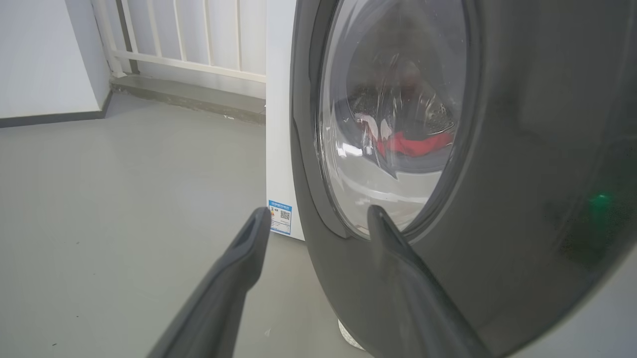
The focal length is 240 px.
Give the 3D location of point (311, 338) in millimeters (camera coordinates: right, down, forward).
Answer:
(-10, 329, 478)

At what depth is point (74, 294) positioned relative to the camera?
49.3 centimetres

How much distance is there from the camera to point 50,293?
0.49m

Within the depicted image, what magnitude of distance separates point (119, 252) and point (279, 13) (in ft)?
2.18

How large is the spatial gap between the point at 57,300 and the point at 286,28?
2.358 ft

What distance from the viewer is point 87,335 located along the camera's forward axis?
1.422 feet

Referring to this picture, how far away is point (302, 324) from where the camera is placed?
0.50 meters

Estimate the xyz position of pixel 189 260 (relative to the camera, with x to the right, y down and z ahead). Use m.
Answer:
(-0.316, 0.216, 0.598)

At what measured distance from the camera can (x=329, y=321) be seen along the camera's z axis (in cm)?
50.7

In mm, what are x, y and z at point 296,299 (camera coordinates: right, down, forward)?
(-46, 283, 543)

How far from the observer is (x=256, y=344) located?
45.8 cm

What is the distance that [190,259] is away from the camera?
601 millimetres

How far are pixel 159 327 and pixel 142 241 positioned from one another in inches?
10.14

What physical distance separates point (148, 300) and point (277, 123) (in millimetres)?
466

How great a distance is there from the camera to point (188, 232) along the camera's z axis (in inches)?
26.28

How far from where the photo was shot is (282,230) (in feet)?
2.24

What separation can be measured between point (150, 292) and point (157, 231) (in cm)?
18.6
